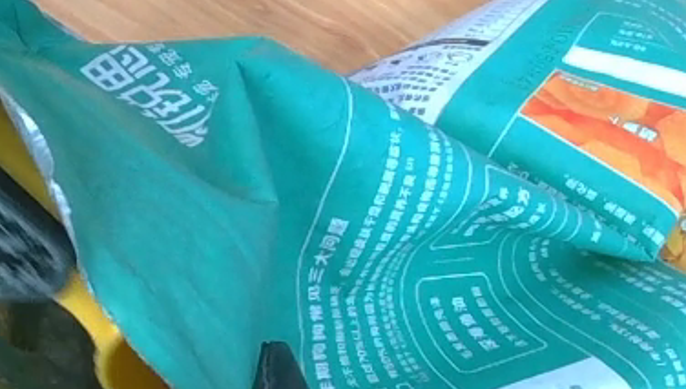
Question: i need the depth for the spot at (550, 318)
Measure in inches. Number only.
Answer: 7.9

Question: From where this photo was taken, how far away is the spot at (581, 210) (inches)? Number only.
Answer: 8.7

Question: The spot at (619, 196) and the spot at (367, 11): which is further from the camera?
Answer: spot at (367, 11)

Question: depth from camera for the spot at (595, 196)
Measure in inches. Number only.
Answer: 9.0

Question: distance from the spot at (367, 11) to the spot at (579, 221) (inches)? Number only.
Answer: 8.5

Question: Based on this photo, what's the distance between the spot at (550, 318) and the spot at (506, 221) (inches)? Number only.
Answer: 1.1

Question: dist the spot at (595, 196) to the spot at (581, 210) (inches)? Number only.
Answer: 0.4

